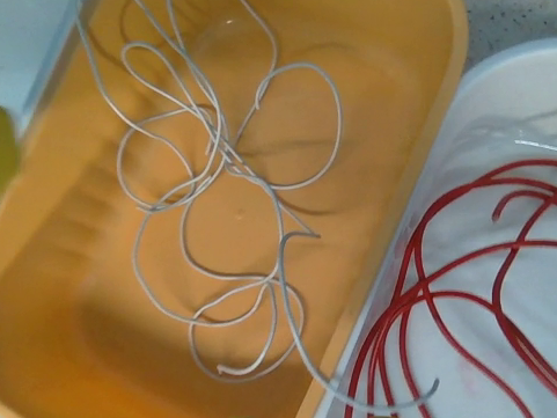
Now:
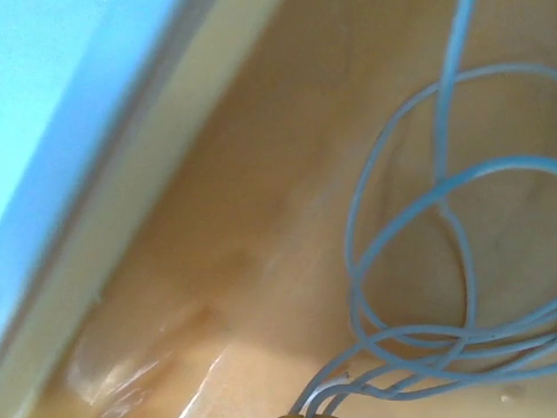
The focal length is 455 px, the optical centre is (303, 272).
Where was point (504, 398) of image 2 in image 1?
[237, 216]
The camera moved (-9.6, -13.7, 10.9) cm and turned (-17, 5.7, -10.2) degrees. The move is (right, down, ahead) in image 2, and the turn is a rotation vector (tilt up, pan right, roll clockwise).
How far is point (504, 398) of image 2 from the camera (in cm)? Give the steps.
In image 1: (237, 216)
Lens distortion: small
Without the rotation = (237, 216) rotated by (17, -5.7, 10.2) degrees = (207, 50)
Disparity in y = 50 - 398 = -348 px
Pixels from centre = 50 - 272 = -222 px
Depth = (focal length · move down - pixels from centre · move ahead) / disparity = (455 · (-13.7) - (-222) · 10.9) / (-348) = (-6233.5 - (-2419.8)) / (-348) = -3813.7 / (-348) = 11.0 cm
